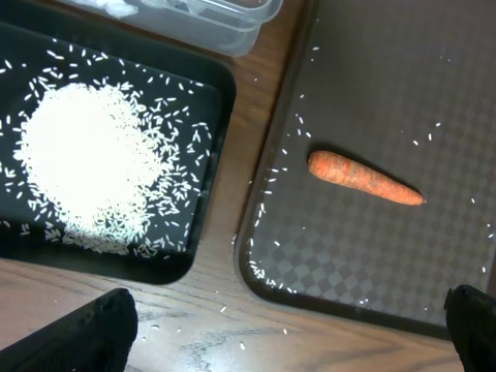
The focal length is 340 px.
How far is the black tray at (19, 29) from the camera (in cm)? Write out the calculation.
Real size ~ 20.5 cm
Opposite edges: (57, 267), (100, 23)
Size in pixels = sqrt((100 - 57)**2 + (267 - 23)**2) = 248 px
Distance from the camera = focal length * real size / size in pixels = 340 * 20.5 / 248 = 28.1 cm
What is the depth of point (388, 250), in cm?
34.7
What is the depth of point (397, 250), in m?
0.349
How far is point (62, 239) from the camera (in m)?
0.280
